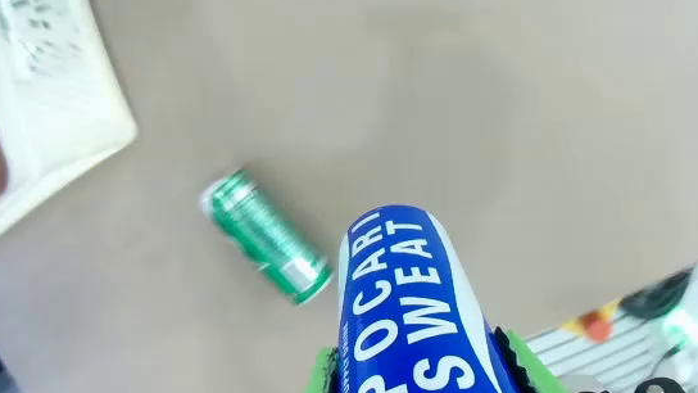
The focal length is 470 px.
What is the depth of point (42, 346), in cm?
47.5
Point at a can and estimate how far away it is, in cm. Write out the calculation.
Location: (234, 200)
Opposite edges: (215, 182), (319, 291)
Span in the image = sqrt((319 - 215)^2 + (291 - 182)^2) = 151 px
Physical span: about 13.4 cm
Depth = focal length * physical span / span in the image = 470 * 13.4 / 151 = 41.7 cm
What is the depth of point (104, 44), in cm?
36.8
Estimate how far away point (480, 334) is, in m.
0.121
